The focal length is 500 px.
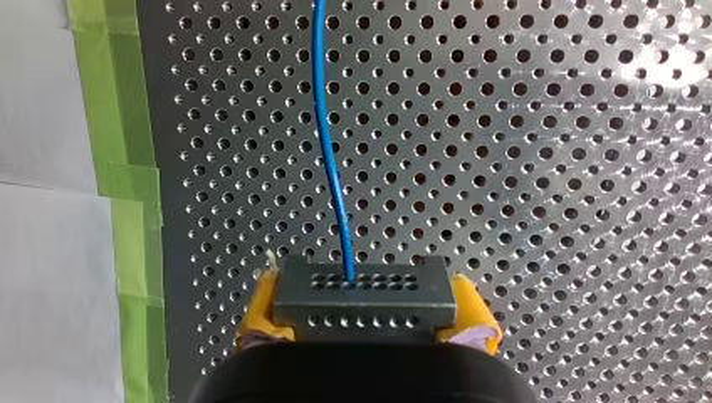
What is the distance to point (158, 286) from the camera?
15.92 inches

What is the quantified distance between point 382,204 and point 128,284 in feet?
0.714

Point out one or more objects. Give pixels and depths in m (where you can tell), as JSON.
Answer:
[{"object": "blue cable", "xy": [329, 151]}, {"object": "perforated bench", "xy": [544, 168], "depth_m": 0.333}, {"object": "connector", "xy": [365, 294]}]

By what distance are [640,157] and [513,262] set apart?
106 mm

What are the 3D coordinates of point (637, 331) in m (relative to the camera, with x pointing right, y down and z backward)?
(0.196, 0.081, -0.357)

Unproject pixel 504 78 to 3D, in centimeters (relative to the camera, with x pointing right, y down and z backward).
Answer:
(9.3, -8.7, -32.1)

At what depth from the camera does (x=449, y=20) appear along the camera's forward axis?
1.036ft

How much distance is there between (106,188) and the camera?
38.6 centimetres

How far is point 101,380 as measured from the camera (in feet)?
1.456

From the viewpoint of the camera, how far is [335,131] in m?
0.346

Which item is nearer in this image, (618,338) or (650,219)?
(650,219)

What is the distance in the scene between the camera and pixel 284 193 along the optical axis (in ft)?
1.198

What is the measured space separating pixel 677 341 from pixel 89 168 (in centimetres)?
44.4

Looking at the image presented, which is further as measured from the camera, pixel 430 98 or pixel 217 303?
pixel 217 303

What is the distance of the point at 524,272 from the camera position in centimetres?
35.6

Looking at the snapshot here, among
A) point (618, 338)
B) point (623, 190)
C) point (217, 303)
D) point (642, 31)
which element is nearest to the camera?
point (642, 31)

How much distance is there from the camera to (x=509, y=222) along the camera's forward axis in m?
0.347

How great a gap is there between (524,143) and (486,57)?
0.198 ft
